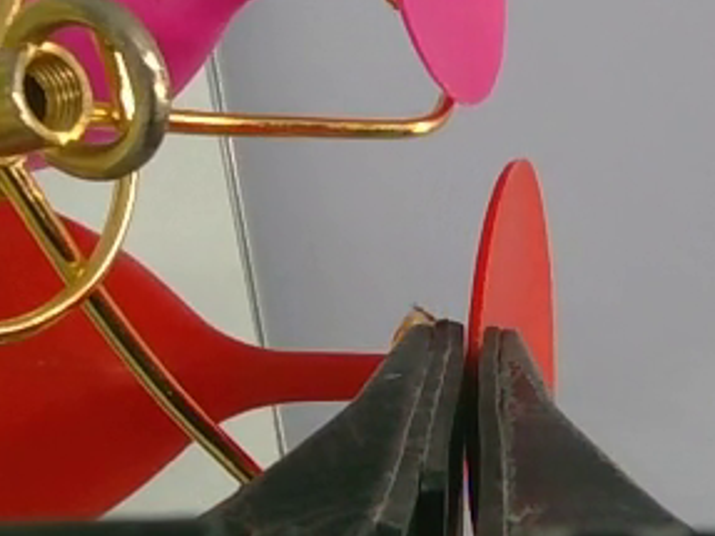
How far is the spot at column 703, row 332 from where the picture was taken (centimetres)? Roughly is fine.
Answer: Approximately 70 cm
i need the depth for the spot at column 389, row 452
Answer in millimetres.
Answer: Approximately 94 mm
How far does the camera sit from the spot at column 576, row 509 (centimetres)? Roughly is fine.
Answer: Approximately 8 cm
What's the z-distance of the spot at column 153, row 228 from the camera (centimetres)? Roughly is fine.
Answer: Approximately 66 cm
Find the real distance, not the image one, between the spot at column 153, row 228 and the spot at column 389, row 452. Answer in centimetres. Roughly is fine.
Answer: Approximately 58 cm
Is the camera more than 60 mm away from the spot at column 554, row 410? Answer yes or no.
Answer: Yes
